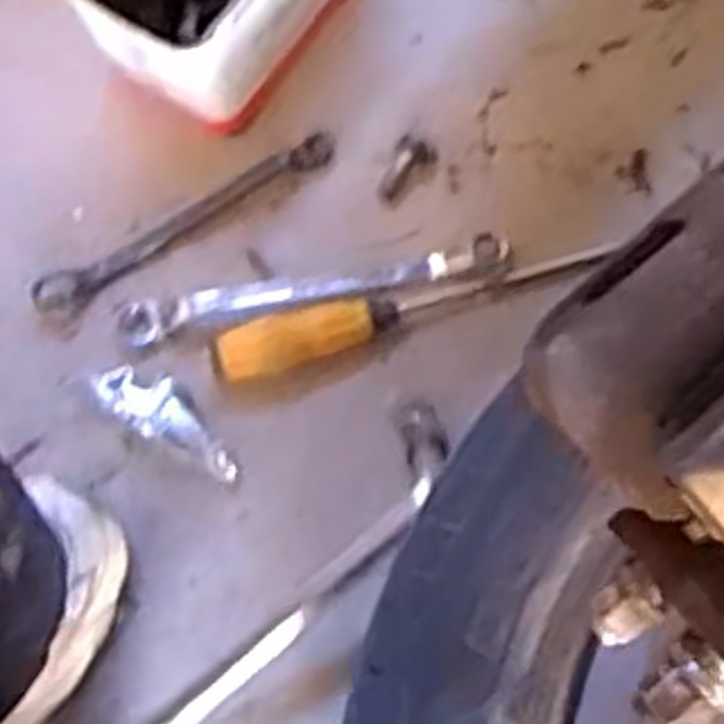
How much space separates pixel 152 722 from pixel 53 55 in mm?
409

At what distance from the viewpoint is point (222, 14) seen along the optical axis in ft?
2.314

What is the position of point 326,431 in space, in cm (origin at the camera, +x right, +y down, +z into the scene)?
(-1.9, 3.8, 74.2)

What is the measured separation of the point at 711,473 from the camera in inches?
10.81

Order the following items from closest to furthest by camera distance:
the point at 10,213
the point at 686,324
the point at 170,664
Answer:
the point at 686,324, the point at 170,664, the point at 10,213

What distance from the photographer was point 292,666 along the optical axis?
2.296 ft

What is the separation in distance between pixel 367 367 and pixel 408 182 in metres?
0.117

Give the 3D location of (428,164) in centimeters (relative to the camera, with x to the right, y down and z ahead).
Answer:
(4.0, -11.9, 77.1)

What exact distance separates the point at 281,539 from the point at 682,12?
407 mm

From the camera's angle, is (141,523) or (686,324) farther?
(141,523)

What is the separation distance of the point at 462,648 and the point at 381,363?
0.252m

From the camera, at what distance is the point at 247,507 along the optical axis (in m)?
0.740

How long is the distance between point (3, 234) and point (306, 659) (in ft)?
1.105

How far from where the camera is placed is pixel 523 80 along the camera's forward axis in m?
0.793

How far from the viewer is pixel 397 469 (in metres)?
0.738

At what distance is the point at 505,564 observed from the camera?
20.53 inches

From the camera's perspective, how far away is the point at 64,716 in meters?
0.717

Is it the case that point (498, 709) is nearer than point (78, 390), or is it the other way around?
point (498, 709)

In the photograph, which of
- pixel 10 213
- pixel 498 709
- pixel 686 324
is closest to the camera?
pixel 686 324

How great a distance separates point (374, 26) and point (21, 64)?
222 millimetres

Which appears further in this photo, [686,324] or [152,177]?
[152,177]

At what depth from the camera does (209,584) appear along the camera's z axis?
0.734 meters

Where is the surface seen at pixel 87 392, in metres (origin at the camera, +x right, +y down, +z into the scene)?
(-0.153, 0.016, 0.750)
